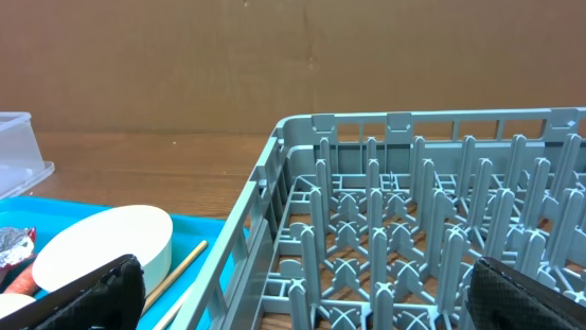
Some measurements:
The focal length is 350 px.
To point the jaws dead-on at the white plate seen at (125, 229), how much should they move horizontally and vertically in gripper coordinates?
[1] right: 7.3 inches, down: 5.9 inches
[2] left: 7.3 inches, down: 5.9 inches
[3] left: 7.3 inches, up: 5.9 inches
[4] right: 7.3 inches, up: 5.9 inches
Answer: [2]
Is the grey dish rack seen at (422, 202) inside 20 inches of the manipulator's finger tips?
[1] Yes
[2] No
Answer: [1]
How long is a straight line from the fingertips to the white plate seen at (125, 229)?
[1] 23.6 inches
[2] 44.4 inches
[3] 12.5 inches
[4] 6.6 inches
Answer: [3]
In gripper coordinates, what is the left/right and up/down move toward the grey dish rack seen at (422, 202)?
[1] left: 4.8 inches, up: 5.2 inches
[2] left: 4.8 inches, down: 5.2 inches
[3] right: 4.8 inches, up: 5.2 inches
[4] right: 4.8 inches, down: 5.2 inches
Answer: [4]
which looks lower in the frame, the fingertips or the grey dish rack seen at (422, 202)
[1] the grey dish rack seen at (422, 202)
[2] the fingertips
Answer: [2]
